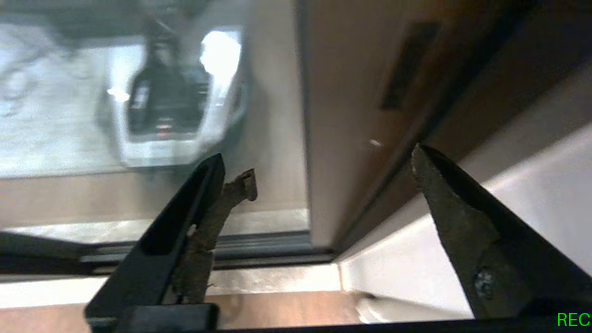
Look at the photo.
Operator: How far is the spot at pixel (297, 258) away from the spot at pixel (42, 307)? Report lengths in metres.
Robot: 1.100 m.
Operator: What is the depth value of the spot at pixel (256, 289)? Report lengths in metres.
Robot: 1.113 m.
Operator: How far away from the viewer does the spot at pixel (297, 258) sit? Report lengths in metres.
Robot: 1.132 m.
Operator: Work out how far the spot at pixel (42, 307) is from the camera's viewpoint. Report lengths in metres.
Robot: 1.242 m.
